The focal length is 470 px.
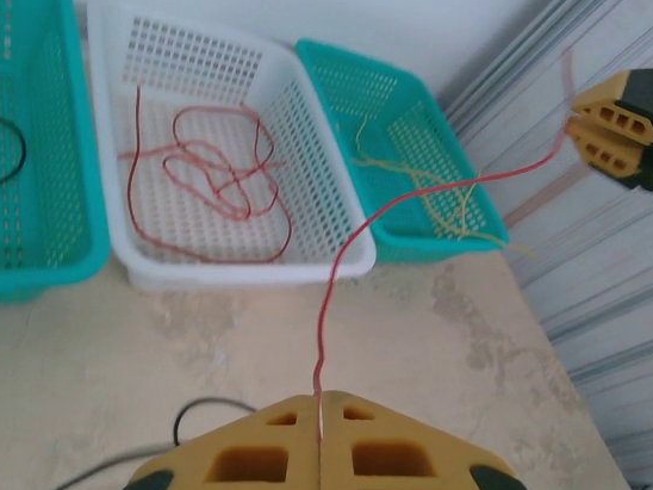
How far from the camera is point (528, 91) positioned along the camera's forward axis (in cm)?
87.6

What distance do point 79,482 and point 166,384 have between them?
0.098 m

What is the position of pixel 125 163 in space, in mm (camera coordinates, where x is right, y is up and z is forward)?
(-221, 89, 502)

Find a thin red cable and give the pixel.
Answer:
[341, 249]

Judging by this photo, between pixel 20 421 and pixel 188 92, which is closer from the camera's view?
pixel 20 421

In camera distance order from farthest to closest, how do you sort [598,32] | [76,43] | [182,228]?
1. [598,32]
2. [182,228]
3. [76,43]

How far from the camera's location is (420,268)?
693 mm

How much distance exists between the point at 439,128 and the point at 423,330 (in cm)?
33.7

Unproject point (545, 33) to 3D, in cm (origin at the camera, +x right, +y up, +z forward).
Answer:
(39.7, 38.3, 84.4)

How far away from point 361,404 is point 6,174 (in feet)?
1.547

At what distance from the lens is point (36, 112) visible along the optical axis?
45.8 cm

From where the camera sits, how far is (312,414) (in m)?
0.081

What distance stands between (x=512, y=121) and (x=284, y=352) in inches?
26.51

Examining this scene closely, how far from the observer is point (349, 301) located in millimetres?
584

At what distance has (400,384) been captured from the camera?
0.556 meters

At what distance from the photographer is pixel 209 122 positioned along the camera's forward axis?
0.609 m

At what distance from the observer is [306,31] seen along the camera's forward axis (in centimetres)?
76.6
